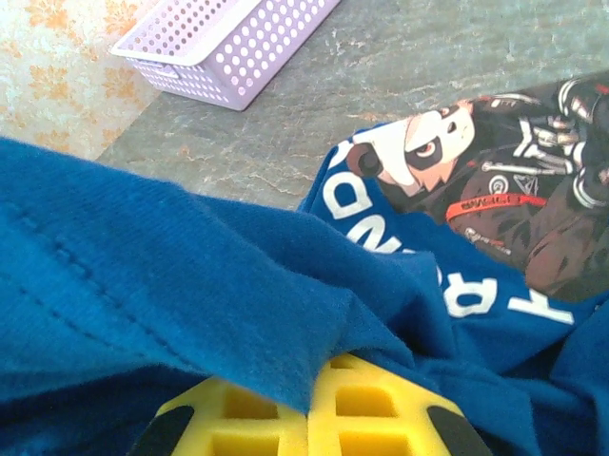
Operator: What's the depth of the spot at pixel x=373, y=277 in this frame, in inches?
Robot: About 4.0 in.
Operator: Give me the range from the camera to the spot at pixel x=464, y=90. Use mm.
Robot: Somewhere near 322 mm.
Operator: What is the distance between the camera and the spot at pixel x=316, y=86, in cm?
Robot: Approximately 41.5 cm.
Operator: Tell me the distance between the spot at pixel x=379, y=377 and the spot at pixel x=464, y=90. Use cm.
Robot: They're about 31.4 cm apart.
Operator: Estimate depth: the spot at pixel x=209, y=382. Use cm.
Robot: 7.2 cm.
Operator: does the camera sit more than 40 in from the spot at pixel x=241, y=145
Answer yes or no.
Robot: No.
